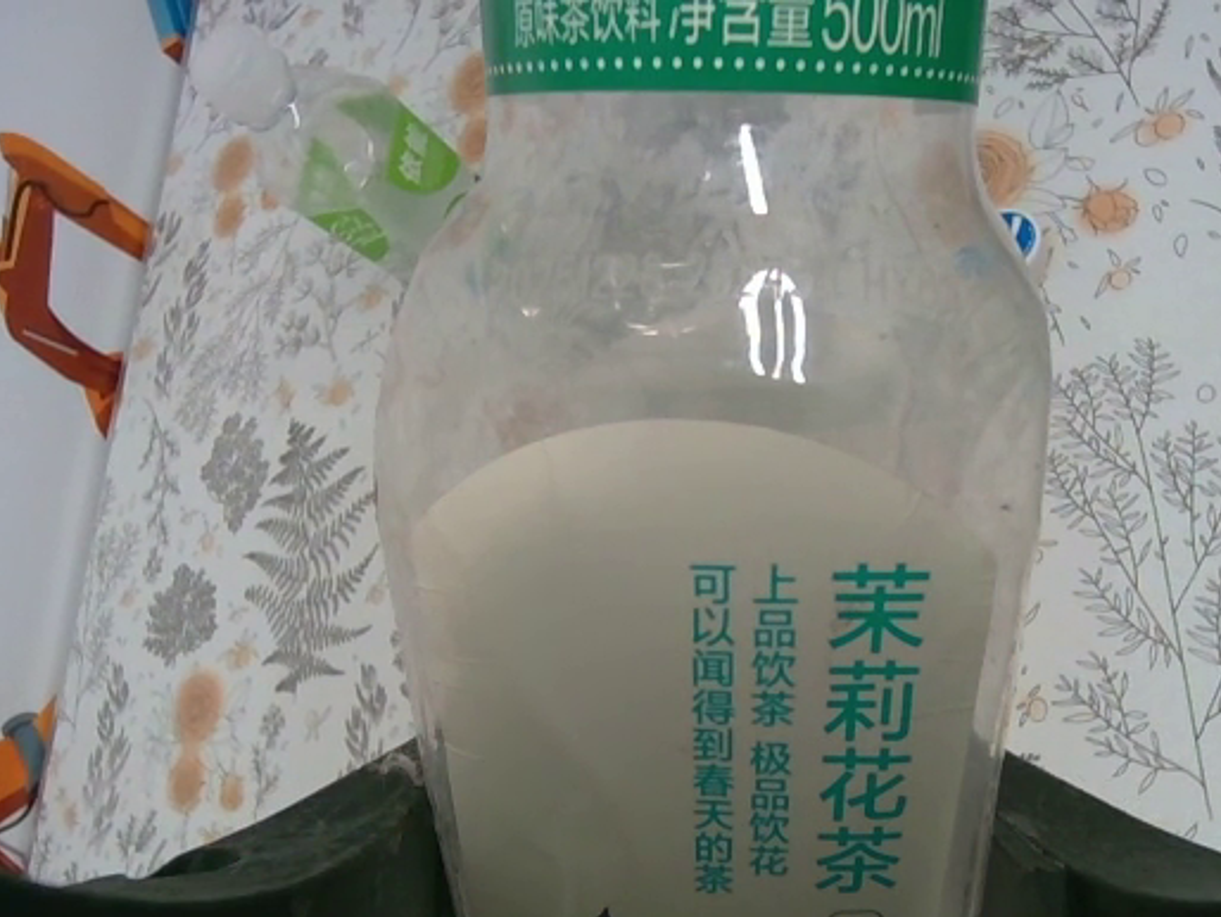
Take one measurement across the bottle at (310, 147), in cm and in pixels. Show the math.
Physical size ~ 6.2 cm
Endpoints: (278, 195), (358, 77)
Size in pixels = sqrt((358 - 278)**2 + (195 - 77)**2) = 143 px
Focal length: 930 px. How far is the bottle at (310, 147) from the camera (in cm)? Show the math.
Depth = focal length * physical size / size in pixels = 930 * 6.2 / 143 = 40.3 cm
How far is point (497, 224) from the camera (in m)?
0.071
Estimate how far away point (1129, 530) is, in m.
0.331
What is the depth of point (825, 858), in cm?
7.7
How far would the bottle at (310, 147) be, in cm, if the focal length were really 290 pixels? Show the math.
Depth = focal length * physical size / size in pixels = 290 * 6.2 / 143 = 12.6 cm
